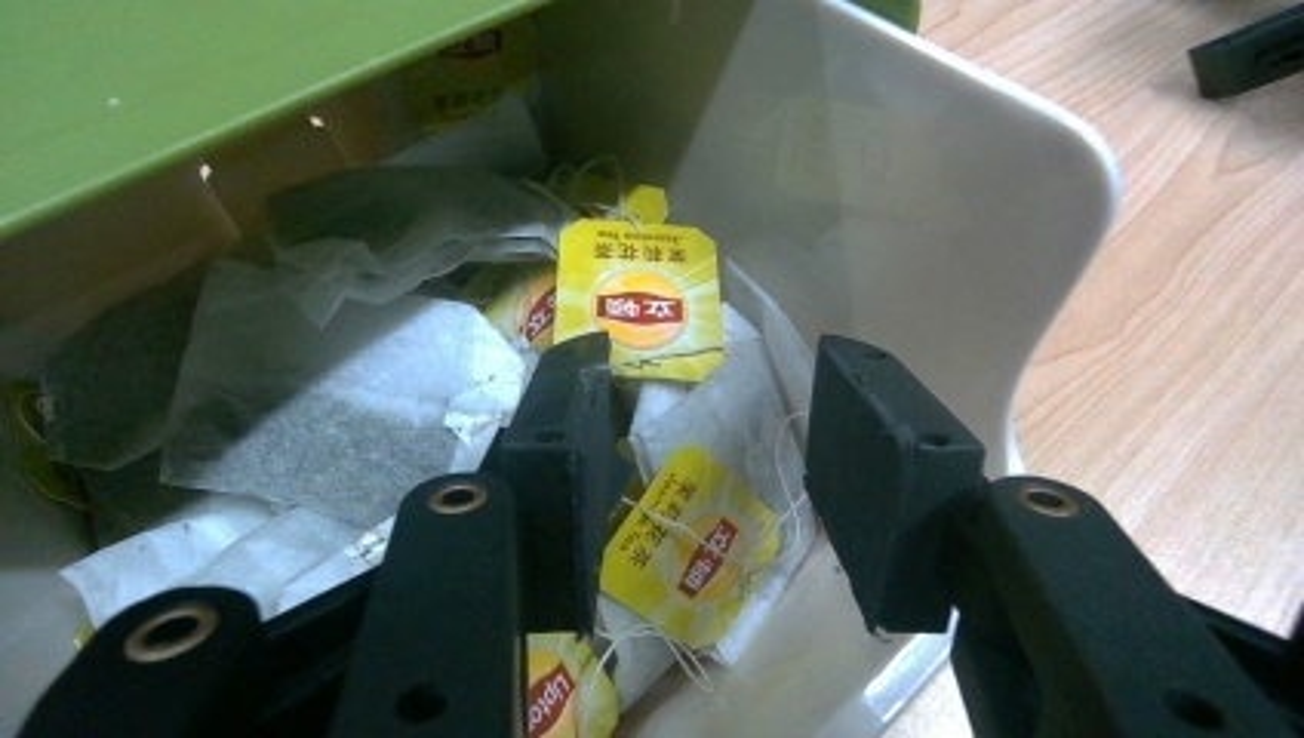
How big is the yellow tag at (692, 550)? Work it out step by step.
Physical size ≈ 2.8 cm
Endpoints: (646, 620), (740, 479)
Size in the image = √((740 - 646)² + (620 - 479)²) = 169 px
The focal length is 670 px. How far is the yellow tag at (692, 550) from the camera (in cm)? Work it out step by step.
Distance from the camera = focal length · physical size / size in the image = 670 · 2.8 / 169 = 11.1 cm
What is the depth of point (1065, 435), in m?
0.18
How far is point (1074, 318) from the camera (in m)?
0.21
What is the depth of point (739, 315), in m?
0.14
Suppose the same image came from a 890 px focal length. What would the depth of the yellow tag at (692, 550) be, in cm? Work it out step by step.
Distance from the camera = focal length · physical size / size in the image = 890 · 2.8 / 169 = 14.7 cm
